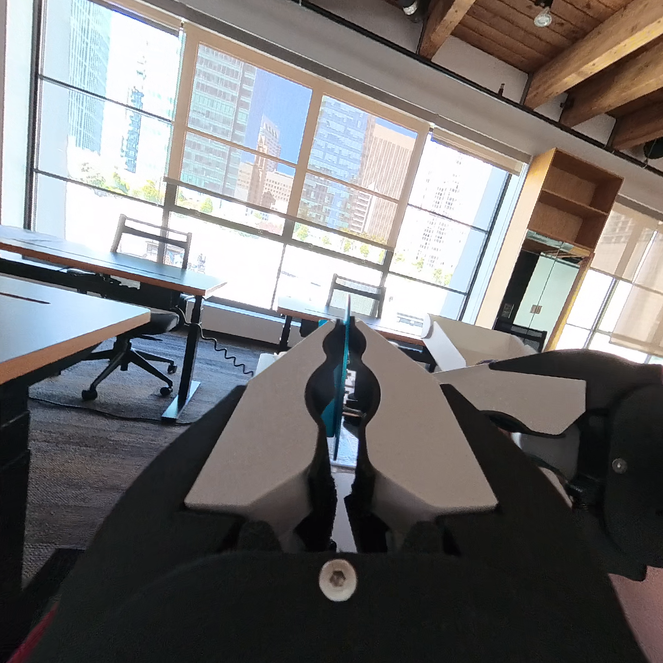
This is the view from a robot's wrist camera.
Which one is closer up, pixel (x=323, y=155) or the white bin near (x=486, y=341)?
white bin near (x=486, y=341)

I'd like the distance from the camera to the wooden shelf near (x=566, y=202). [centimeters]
358.7

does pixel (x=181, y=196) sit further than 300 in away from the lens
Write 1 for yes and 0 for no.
0

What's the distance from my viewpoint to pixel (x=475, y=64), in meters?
3.405

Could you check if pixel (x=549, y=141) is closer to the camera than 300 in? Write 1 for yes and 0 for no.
1

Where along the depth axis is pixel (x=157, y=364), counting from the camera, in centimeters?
252.1

